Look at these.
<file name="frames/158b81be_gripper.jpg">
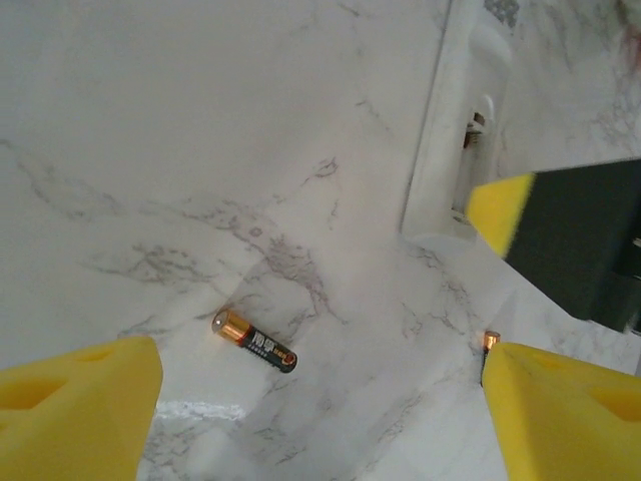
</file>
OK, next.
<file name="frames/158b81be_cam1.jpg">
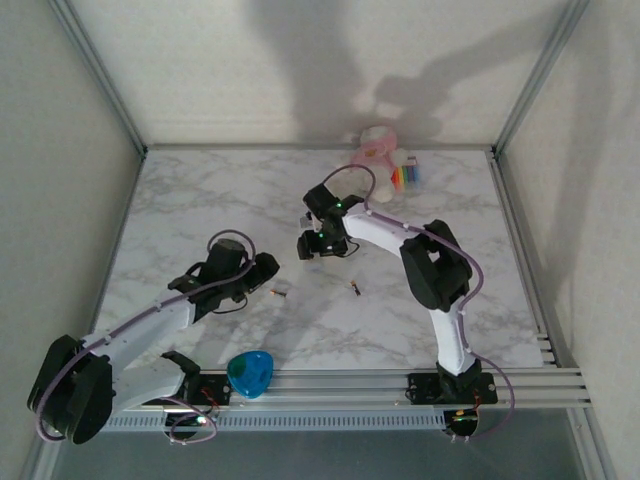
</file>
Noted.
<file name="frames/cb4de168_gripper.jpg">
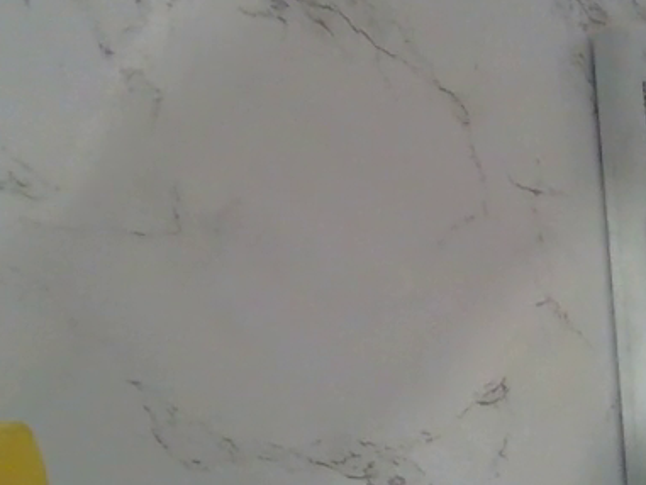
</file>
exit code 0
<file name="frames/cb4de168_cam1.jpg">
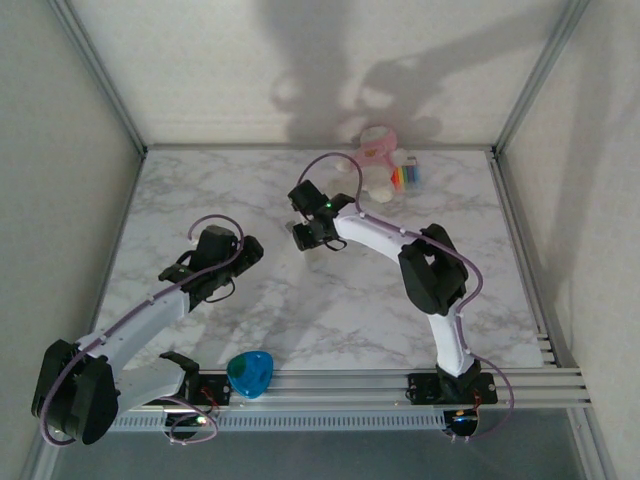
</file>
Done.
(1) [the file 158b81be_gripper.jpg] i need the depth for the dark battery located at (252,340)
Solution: 15.7 cm
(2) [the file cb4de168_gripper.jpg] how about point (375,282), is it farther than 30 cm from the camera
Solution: no
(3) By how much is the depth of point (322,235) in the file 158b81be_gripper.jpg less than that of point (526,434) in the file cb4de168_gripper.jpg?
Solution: 4.0 cm
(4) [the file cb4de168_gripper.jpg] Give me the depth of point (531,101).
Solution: 22.8 cm
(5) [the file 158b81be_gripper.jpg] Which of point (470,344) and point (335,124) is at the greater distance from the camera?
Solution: point (470,344)
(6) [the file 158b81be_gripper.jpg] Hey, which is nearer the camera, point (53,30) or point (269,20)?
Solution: point (53,30)
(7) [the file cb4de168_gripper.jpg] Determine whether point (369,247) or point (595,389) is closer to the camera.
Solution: point (369,247)
